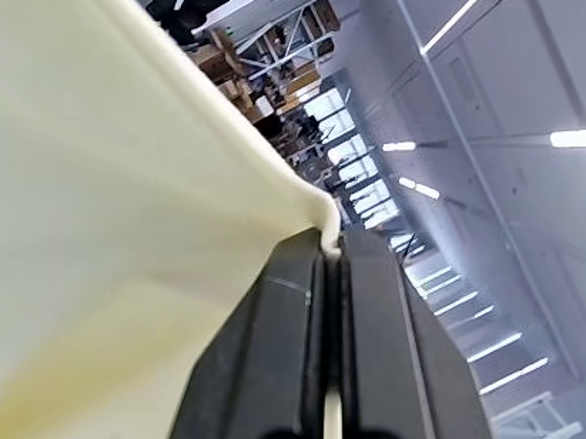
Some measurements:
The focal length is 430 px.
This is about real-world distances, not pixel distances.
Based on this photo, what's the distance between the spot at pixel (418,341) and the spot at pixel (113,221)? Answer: About 3.1 in.
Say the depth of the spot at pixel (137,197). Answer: About 4.1 in.
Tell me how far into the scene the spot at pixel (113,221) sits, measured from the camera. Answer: About 4.3 in.
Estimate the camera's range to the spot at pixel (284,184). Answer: About 3.5 in.
